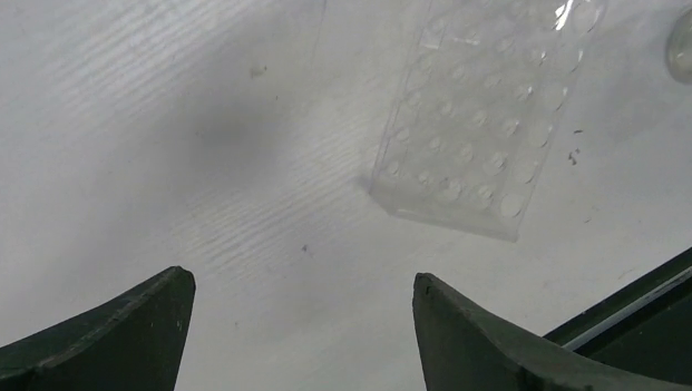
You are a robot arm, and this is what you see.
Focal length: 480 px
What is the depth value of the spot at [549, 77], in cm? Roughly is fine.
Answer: 28 centimeters
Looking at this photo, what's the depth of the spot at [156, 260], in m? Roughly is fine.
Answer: 0.25 meters
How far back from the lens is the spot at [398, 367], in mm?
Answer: 309 millimeters
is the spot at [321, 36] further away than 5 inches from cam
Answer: yes
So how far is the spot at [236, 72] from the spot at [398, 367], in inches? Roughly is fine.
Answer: 8 inches
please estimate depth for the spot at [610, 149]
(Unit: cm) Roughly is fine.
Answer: 30 centimeters
